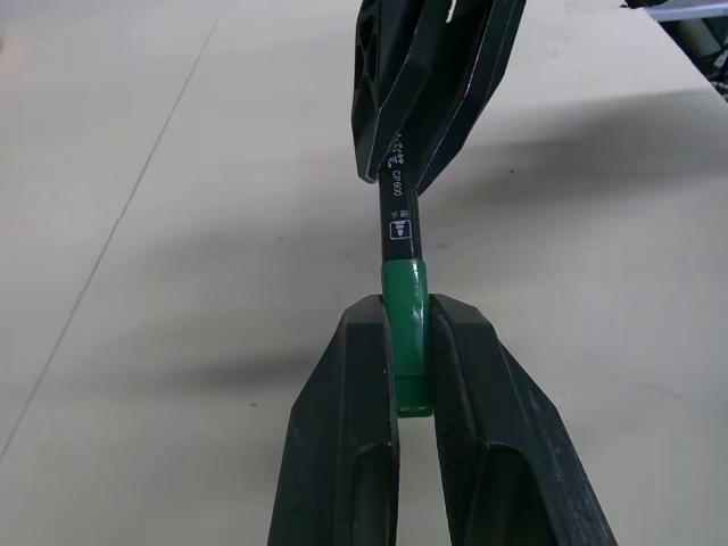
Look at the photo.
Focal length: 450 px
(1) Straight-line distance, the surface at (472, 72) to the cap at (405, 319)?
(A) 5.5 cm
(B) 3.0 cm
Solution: (A) 5.5 cm
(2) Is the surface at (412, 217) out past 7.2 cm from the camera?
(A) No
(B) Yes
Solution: (B) Yes
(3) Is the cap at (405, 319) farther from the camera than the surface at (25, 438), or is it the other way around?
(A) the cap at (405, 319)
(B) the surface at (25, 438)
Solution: (B) the surface at (25, 438)
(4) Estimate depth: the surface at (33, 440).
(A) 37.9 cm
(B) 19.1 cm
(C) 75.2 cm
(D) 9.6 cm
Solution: (B) 19.1 cm
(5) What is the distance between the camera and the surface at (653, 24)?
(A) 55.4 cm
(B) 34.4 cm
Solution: (B) 34.4 cm
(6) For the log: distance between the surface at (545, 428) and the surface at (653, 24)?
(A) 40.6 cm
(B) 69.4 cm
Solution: (A) 40.6 cm
